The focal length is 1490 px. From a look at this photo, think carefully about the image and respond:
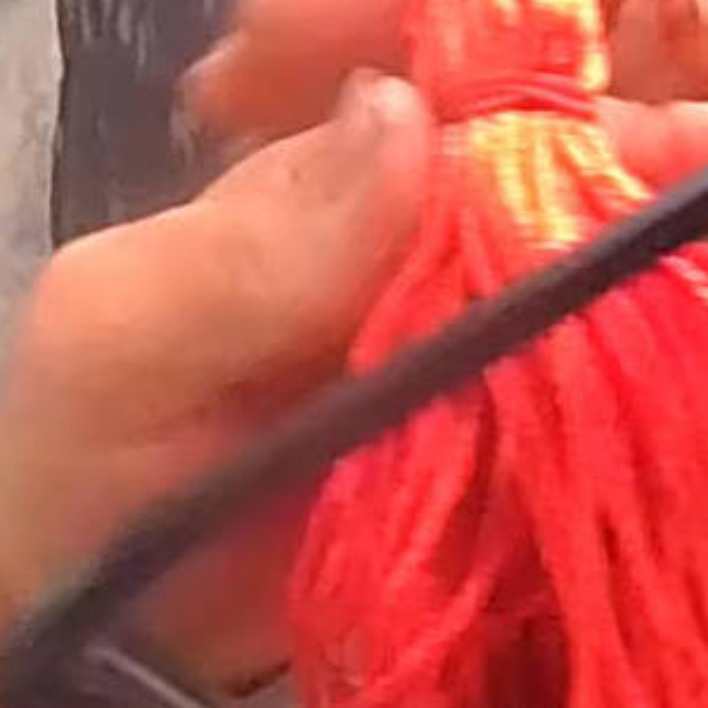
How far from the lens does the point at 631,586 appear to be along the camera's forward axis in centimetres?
17.4

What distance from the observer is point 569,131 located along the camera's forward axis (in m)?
0.178

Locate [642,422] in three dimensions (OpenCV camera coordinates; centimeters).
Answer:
(3.4, 0.8, 17.2)

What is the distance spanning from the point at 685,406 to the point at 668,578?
21mm

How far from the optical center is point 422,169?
0.599 feet

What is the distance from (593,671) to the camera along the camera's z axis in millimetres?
170

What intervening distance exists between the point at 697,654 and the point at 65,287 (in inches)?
3.77

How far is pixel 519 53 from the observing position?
180 mm

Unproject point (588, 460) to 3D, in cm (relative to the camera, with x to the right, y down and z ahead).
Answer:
(2.7, 1.2, 17.2)

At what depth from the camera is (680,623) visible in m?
0.177

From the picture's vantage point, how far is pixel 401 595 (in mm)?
185

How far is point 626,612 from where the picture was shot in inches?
6.87

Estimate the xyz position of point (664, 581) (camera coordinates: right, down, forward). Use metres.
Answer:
(0.037, 0.027, 0.176)

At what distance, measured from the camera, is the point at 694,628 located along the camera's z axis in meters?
0.178
